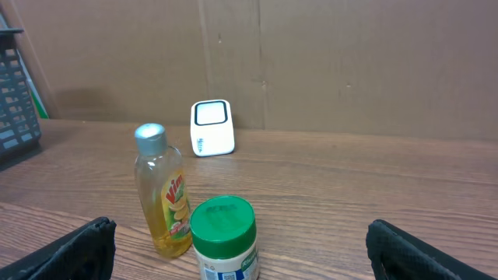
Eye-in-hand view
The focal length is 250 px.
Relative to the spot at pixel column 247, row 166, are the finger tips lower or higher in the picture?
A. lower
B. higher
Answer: A
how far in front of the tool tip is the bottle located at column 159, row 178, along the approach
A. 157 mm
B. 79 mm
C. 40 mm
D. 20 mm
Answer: A
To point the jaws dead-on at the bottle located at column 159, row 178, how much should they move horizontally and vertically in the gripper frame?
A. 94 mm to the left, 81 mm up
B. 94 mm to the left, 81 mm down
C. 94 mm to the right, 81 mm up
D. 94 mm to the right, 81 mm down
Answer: B
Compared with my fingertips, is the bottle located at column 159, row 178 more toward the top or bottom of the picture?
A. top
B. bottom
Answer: A
